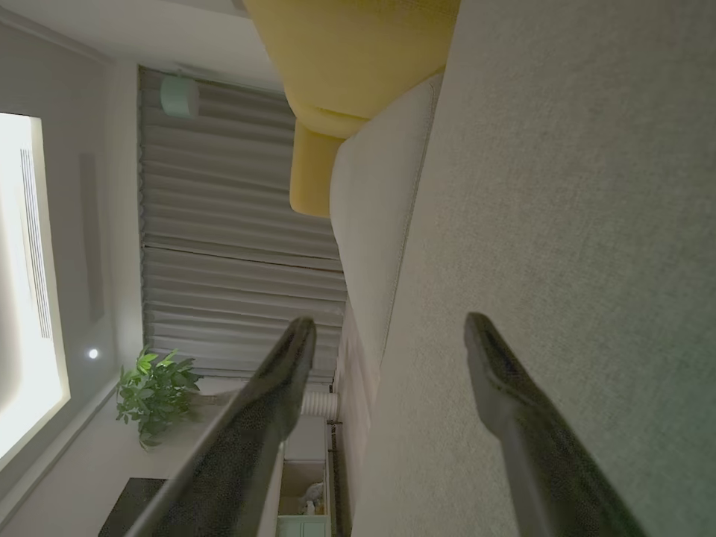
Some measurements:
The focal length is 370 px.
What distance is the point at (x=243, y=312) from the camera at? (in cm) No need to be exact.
Approx. 397 cm.
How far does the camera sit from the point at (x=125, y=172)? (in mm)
Approx. 3456 mm.
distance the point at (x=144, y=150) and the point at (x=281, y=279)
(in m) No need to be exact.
Approx. 1.68 m.
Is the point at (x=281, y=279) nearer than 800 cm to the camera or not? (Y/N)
Y.
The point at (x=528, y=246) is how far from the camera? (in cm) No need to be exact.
Approx. 18 cm.
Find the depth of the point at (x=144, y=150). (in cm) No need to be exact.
Approx. 352 cm.
